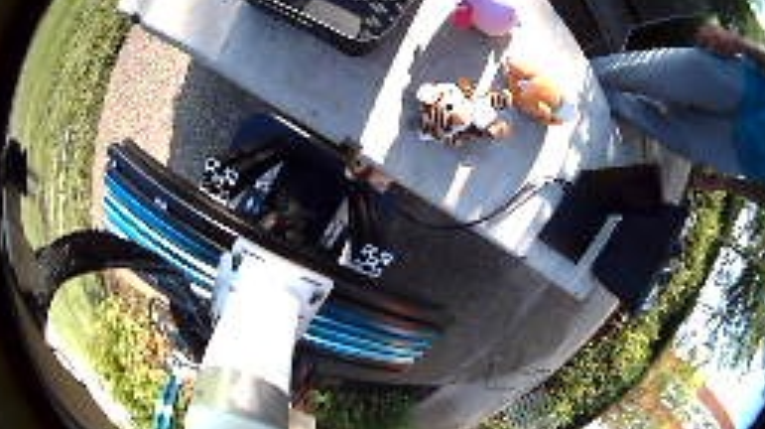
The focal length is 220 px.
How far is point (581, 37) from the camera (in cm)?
93.0
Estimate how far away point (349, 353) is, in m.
0.317
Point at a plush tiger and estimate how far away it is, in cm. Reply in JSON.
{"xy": [459, 114], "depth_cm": 36.4}
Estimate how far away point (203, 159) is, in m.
0.754
